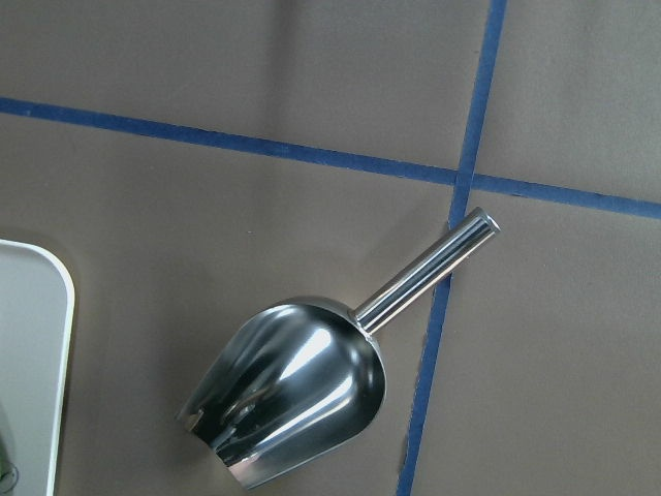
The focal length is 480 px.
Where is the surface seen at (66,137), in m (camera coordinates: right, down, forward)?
(-0.175, -0.071, 0.314)

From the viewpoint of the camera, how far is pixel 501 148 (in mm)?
309

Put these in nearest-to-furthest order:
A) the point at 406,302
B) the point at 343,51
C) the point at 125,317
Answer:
the point at 406,302, the point at 343,51, the point at 125,317

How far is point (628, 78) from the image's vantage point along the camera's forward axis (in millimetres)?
302

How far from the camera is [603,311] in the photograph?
319 mm

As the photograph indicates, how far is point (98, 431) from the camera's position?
1.100ft

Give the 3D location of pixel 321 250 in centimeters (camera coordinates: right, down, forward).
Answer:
(-0.7, 0.3, 31.9)

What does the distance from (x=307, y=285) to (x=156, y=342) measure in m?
0.111

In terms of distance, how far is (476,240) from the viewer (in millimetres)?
259

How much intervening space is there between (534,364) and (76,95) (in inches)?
13.87

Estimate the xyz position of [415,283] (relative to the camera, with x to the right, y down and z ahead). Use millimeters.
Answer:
(47, 21, 269)

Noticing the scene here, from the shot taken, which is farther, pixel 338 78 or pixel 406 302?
pixel 338 78

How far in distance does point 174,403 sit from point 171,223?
0.125m

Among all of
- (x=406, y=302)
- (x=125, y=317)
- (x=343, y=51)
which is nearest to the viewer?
(x=406, y=302)

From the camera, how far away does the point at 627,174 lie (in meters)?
0.309

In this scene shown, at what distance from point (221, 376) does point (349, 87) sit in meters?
0.200

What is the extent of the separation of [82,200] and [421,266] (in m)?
0.227

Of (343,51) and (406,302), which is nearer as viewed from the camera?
(406,302)

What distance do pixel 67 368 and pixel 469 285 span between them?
28.1cm

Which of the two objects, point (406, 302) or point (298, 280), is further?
point (298, 280)

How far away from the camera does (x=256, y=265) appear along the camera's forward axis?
32.1 centimetres

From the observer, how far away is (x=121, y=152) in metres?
0.314

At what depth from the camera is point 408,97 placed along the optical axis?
307mm
